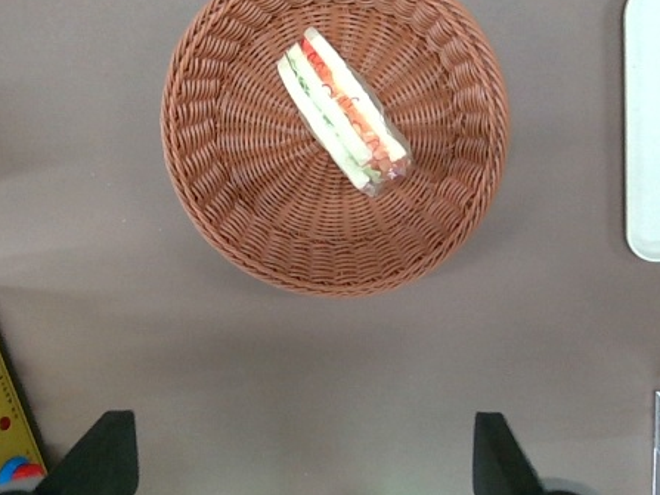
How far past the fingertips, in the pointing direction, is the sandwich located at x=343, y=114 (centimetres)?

Roughly 29.6 centimetres.

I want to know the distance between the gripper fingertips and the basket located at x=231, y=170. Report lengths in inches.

Estimated at 16.2 inches.

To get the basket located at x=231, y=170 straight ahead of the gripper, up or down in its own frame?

It's up in the gripper's frame.

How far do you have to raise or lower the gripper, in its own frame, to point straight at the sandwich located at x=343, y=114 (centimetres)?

Shift 9.8 centimetres up.

